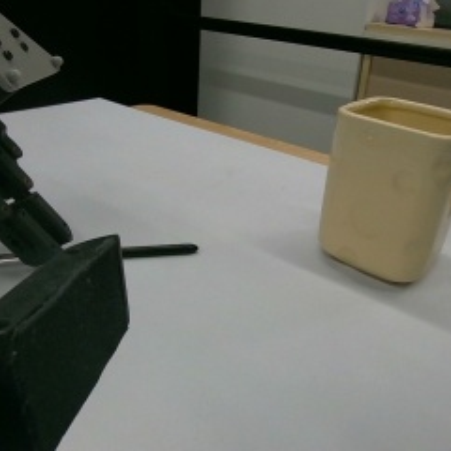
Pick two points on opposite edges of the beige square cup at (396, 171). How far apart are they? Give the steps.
Actual size ≈ 13.1 cm
Edges: (371, 272), (414, 101)
Size in pixels = √((414 - 371)² + (272 - 101)²) = 176 px
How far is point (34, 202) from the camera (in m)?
0.262
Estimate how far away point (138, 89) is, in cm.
155.2
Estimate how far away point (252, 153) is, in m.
0.502
